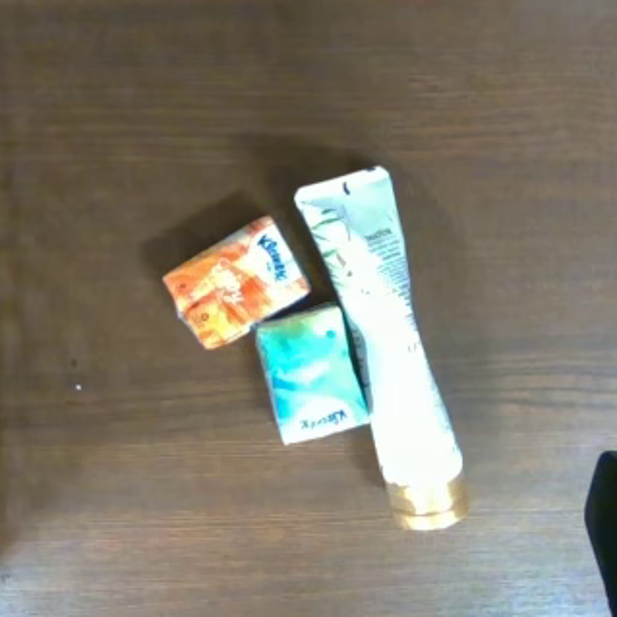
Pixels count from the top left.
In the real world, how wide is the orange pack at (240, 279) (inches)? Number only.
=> 2.1
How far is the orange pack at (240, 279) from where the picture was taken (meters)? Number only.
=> 0.373
